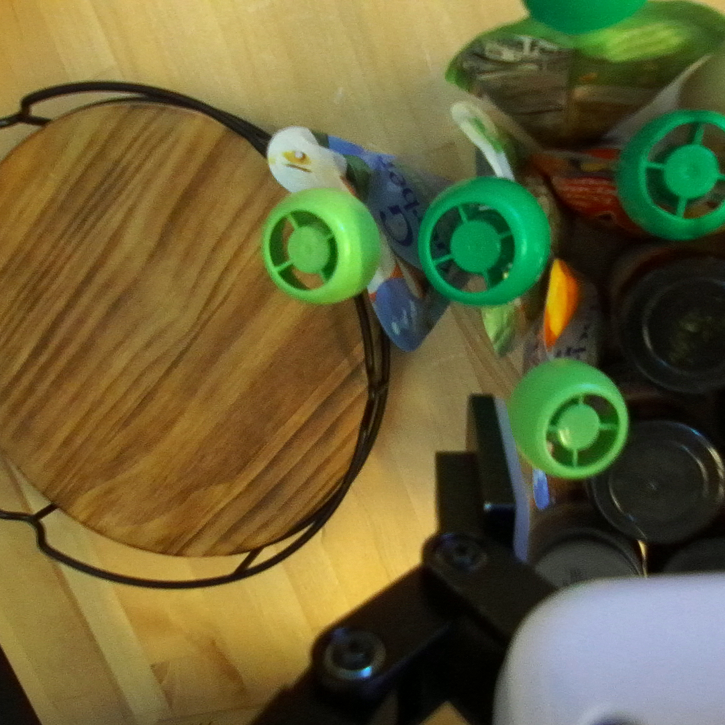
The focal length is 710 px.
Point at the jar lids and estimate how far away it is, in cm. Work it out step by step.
Pixel: (697, 321)
Endpoints: (686, 259), (703, 393)
Span in pixels = √((703 − 686)² + (393 − 259)²) = 135 px
True span ≈ 4.2 cm
Distance = focal length × true span ÷ span in pixels = 710 × 4.2 ÷ 135 = 22.1 cm
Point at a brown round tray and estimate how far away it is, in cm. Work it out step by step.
Pixel: (160, 336)
Endpoints: (31, 133), (281, 540)
Span in pixels = √((281 − 31)² + (540 − 133)²) = 478 px
True span ≈ 23.0 cm
Distance = focal length × true span ÷ span in pixels = 710 × 23.0 ÷ 478 = 34.2 cm
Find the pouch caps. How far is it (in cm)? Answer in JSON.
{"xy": [310, 248], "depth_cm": 19.0}
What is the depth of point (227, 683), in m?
0.421
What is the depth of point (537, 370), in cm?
20.0
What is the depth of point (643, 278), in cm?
22.0
